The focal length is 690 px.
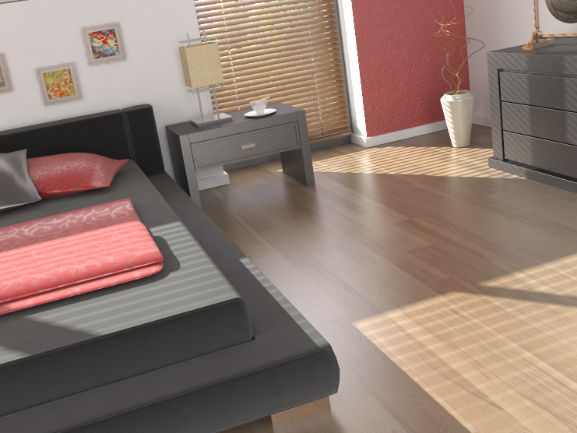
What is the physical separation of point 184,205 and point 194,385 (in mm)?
1564

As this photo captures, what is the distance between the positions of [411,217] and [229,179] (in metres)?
1.46

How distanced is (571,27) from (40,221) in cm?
285

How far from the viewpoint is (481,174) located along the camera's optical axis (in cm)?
357

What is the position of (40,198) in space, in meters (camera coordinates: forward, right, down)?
(2.98, -1.08, -0.08)

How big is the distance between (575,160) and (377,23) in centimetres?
172

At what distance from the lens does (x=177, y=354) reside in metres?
1.77

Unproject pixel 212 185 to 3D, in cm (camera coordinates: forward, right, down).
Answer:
(408, -45, -18)

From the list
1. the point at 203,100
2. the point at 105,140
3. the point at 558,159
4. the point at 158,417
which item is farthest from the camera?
the point at 203,100

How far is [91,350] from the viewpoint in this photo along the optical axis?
1.69 meters

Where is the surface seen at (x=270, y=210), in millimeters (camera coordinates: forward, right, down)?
(3501, -91, -30)

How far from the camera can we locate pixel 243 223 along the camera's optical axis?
336 centimetres

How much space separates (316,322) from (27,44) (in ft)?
7.55

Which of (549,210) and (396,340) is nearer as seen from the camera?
(396,340)

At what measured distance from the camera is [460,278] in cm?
244

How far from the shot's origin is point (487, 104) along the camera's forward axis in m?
4.53

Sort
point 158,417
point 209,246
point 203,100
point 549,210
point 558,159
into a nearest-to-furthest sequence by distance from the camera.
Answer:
point 158,417 → point 209,246 → point 549,210 → point 558,159 → point 203,100

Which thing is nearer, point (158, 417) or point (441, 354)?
point (158, 417)

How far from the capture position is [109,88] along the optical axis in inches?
148

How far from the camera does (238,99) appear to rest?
4297 millimetres

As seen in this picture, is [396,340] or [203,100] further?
[203,100]

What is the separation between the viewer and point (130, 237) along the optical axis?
7.38 ft

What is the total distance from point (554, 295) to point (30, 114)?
9.04ft
